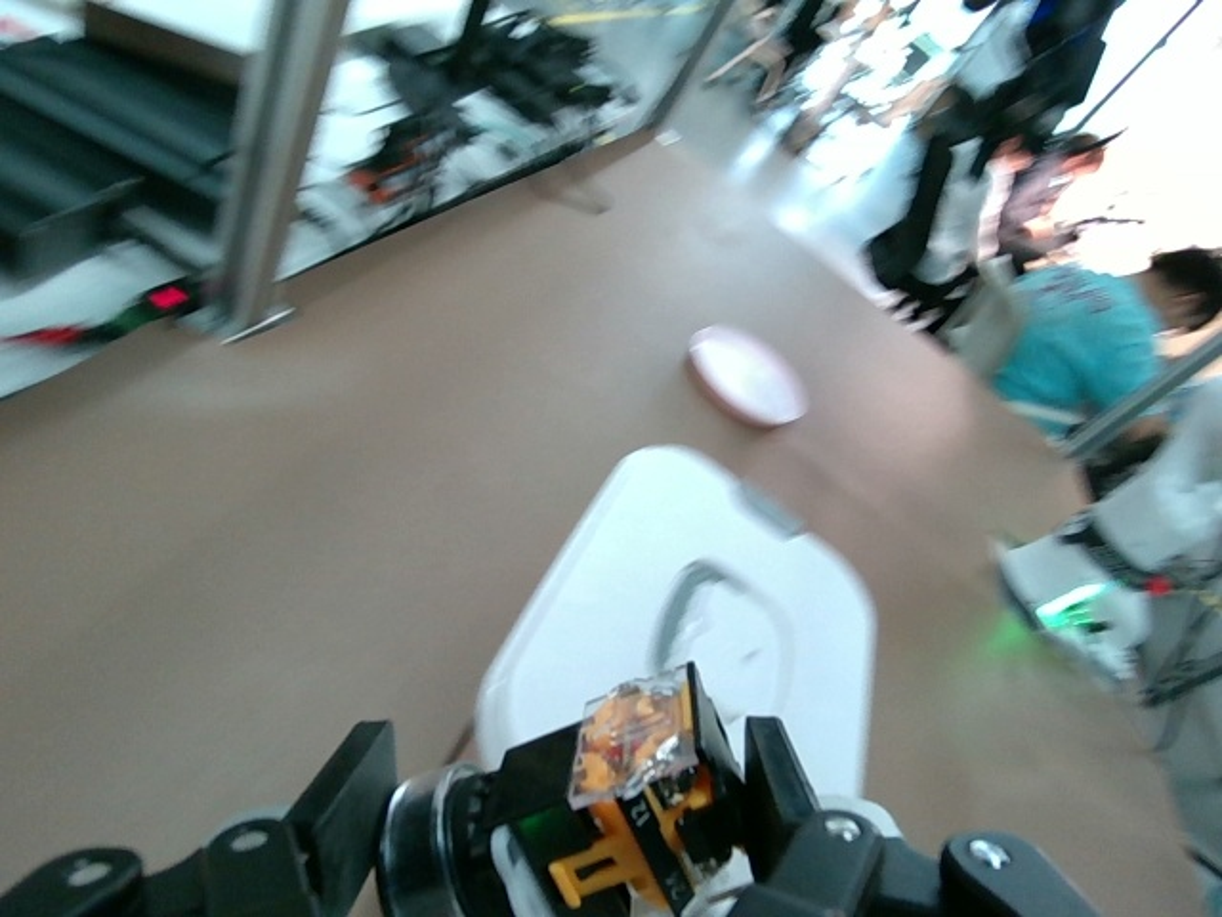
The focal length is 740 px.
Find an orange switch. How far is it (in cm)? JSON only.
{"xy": [642, 780], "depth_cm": 12.5}
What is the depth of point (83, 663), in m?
0.431
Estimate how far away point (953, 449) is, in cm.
131.1
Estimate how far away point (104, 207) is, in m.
0.581
